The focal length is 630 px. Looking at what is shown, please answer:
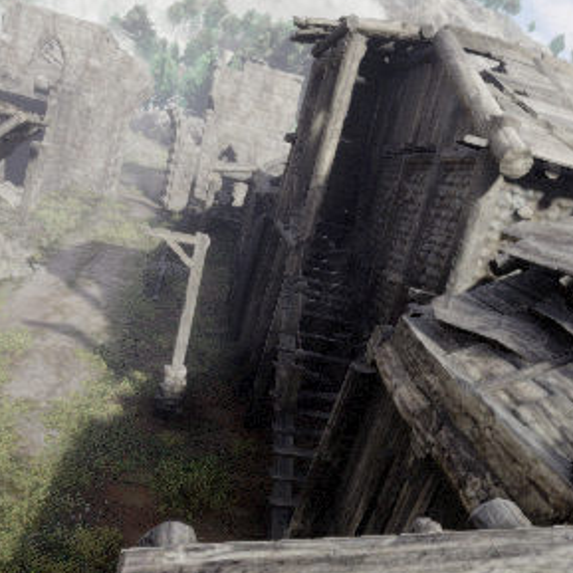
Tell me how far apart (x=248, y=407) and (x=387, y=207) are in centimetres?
652

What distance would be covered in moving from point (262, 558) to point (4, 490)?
34.6 feet

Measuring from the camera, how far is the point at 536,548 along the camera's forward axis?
10.1 feet

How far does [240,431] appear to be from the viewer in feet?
55.0

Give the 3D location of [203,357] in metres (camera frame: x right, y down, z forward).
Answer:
(-2.71, 2.44, 21.54)

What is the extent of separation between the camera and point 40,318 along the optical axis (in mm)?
21431

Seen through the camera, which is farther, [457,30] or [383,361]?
[457,30]

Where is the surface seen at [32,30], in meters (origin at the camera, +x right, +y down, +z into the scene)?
(-15.70, -15.94, 42.45)

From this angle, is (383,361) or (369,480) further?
(383,361)

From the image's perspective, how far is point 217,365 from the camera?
21.1 m

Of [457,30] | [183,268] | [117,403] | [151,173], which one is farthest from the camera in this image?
[151,173]

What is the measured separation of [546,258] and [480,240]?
4733mm

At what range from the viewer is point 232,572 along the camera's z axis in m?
2.92

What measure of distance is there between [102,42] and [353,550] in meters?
45.0

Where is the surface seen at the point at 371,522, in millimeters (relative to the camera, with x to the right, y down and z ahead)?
(959, 2618, 6832)

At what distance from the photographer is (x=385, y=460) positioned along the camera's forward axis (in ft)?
22.4

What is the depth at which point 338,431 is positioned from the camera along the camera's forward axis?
27.5 ft

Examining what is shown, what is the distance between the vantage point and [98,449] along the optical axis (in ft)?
46.2

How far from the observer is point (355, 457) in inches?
317

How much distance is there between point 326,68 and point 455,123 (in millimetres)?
5672

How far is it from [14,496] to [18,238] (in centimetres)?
1848

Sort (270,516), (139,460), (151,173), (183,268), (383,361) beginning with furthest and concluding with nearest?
(151,173)
(183,268)
(139,460)
(270,516)
(383,361)
